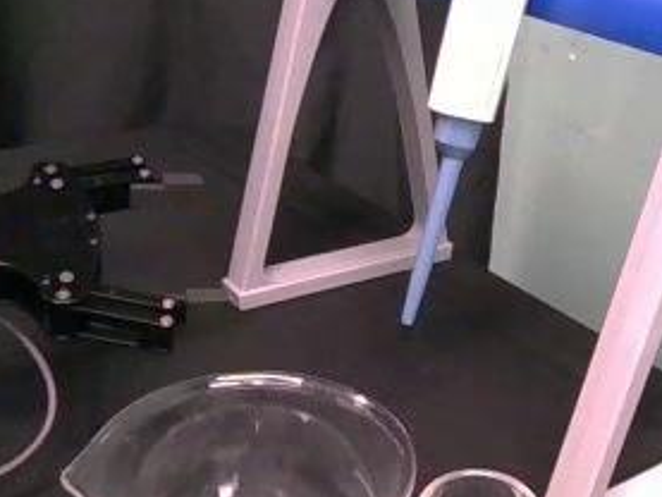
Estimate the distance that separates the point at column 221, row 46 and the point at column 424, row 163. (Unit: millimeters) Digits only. 333
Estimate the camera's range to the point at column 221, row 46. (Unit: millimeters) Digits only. 891
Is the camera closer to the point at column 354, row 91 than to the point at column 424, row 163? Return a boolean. False
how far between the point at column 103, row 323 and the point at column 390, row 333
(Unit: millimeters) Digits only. 217
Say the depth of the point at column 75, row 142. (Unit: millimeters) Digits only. 852
